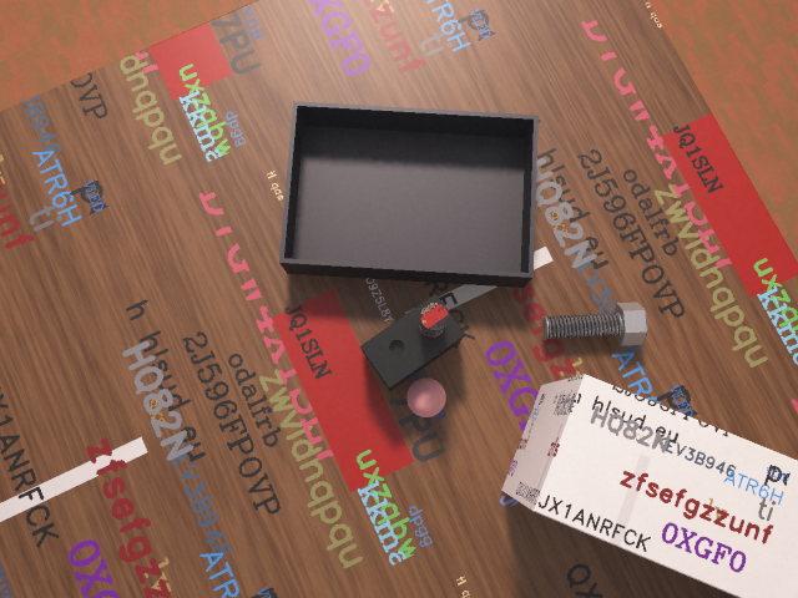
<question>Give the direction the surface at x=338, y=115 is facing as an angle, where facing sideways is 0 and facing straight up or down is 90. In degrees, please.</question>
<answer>0 degrees</answer>
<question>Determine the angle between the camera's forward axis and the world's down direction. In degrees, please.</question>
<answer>9 degrees</answer>
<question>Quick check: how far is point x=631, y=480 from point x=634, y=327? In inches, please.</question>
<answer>7 in</answer>
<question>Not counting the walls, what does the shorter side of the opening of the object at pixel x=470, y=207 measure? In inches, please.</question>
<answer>5 in</answer>
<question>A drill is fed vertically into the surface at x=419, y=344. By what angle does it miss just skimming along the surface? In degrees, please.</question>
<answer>90 degrees</answer>
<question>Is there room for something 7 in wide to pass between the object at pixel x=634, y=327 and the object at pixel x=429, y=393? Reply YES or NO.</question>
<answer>NO</answer>
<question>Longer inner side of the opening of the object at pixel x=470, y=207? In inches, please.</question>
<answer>8 in</answer>
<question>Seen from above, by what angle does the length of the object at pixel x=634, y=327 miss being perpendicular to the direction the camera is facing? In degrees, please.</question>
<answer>3 degrees</answer>
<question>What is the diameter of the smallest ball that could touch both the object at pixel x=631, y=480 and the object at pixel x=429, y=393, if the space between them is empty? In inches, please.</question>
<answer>3 in</answer>
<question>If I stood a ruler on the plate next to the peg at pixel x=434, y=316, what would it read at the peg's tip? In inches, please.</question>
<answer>2 in</answer>
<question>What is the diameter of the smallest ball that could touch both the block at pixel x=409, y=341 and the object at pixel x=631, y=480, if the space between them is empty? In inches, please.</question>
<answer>3 in</answer>
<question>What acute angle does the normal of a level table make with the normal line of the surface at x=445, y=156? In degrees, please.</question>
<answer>0 degrees</answer>
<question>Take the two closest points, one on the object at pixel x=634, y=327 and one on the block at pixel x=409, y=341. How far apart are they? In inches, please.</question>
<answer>3 in</answer>
